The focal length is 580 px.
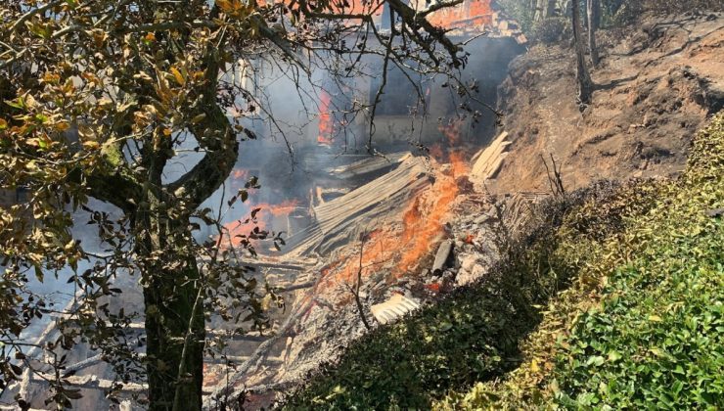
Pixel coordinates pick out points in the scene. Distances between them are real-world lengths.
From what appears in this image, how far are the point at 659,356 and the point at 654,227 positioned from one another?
3657mm

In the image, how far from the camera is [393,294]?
1350 centimetres

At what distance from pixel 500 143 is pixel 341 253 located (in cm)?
733

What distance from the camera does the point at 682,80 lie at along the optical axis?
15727 mm

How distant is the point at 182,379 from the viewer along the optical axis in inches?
138

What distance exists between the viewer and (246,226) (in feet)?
68.9

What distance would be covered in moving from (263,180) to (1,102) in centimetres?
1902

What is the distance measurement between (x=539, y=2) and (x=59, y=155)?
2473 cm

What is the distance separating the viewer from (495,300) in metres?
7.34

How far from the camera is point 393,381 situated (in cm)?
592

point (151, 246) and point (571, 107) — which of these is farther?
point (571, 107)

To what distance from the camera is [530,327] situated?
21.6 feet

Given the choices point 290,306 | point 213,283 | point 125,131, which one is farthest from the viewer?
point 290,306

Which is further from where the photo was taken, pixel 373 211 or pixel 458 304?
pixel 373 211

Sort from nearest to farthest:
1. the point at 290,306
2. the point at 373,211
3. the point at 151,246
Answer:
1. the point at 151,246
2. the point at 290,306
3. the point at 373,211

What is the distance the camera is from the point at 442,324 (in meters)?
6.87

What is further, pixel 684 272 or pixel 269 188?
pixel 269 188

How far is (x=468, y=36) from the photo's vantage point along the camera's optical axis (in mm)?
25141

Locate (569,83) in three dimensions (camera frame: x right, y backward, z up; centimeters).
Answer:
(722, -2028, 423)

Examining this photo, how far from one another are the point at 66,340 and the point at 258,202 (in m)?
18.4

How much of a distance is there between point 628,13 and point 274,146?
579 inches

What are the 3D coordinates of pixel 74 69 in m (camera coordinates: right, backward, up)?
(-1.69, -3.44, 0.80)

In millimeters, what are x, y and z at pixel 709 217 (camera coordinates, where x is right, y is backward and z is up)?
(3619, -6074, -127)
